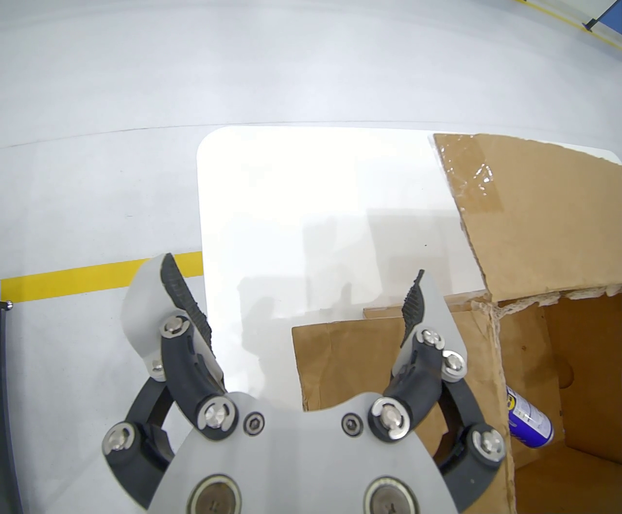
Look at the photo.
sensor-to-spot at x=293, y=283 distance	26.9cm
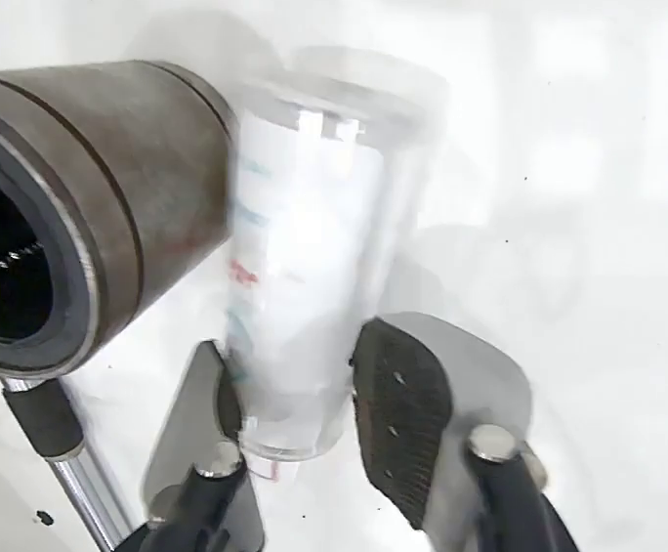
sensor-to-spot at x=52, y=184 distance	7.1cm
